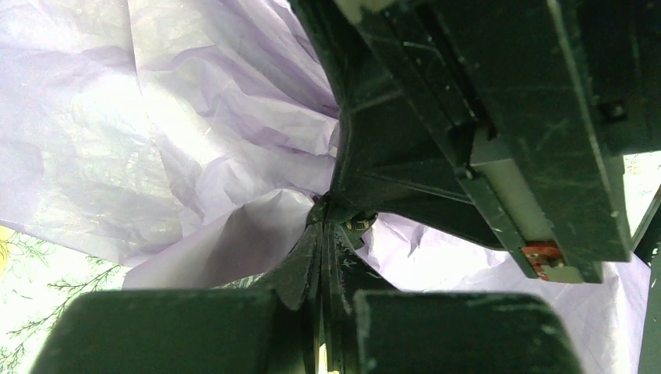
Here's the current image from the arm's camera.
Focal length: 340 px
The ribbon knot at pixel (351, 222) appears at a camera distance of 150mm.
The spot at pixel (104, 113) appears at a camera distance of 173mm.
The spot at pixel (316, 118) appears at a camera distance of 172mm.
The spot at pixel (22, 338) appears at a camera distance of 192mm.
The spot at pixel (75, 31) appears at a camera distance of 176mm.
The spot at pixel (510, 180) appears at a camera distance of 57mm.
